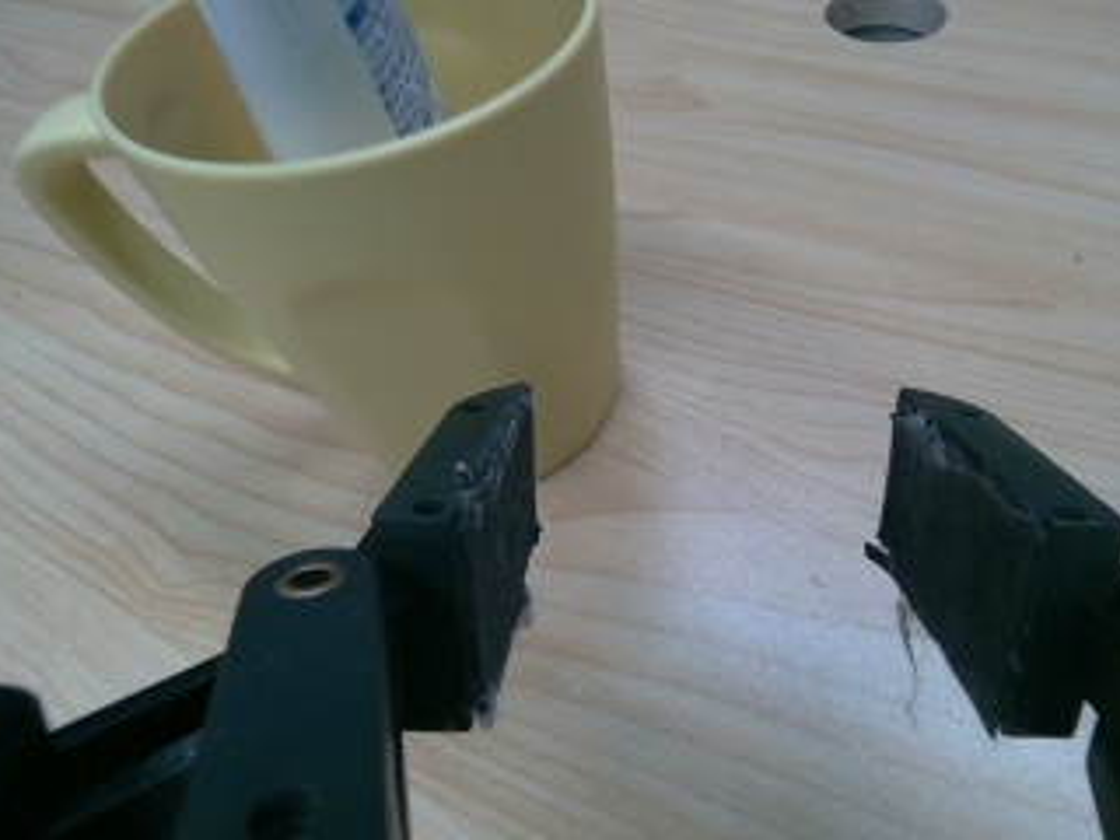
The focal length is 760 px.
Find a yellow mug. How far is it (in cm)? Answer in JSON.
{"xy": [411, 288], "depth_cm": 12.6}
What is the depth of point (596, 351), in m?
0.173
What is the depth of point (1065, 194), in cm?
23.9
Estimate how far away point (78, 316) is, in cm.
24.6
